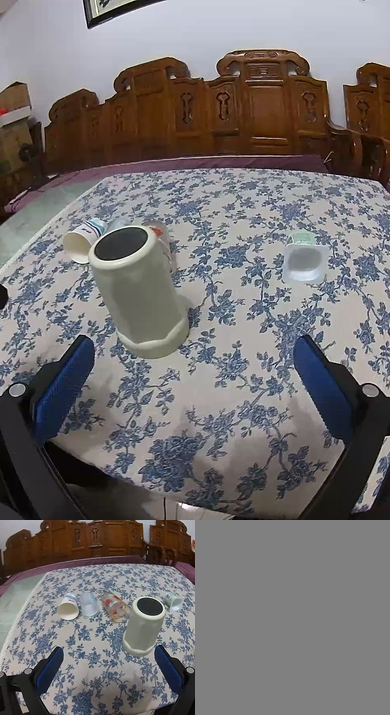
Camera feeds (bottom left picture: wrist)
closer one (the white paper cup near [68, 609], the tall pale green cup near [143, 625]):
the tall pale green cup
depth of the floral tablecloth near [91, 674]:
243 mm
the tall pale green cup near [143, 625] real width:
70 mm
